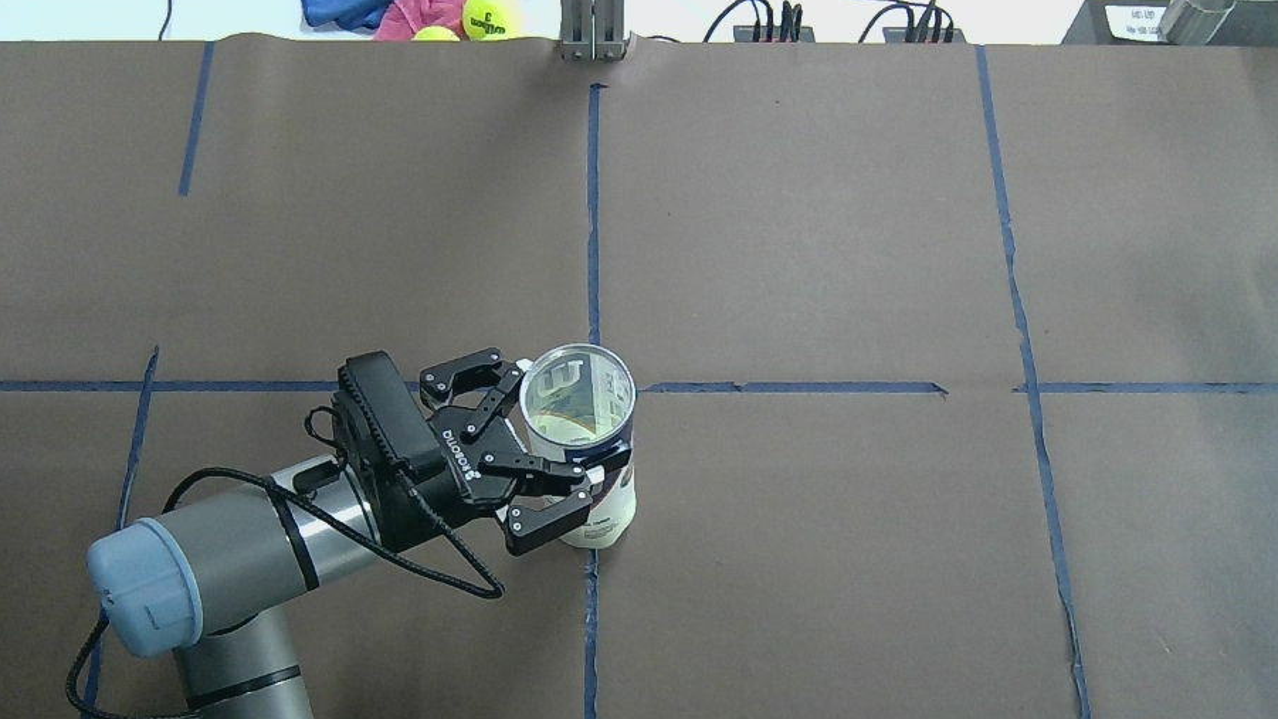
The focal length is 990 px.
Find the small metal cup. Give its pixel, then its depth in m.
(1186, 19), 1.077 m
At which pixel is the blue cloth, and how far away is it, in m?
(351, 13), 1.178 m
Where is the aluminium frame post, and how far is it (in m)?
(590, 26), 0.989 m
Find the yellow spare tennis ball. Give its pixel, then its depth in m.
(484, 17), 1.121 m
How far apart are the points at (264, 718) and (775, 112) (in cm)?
76.3
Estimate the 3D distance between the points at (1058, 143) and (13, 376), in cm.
102.1
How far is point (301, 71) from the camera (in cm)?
102.5
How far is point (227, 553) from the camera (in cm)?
55.9
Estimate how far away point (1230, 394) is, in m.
0.90
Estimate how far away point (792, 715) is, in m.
0.79
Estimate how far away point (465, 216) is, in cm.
96.2
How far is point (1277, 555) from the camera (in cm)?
84.9
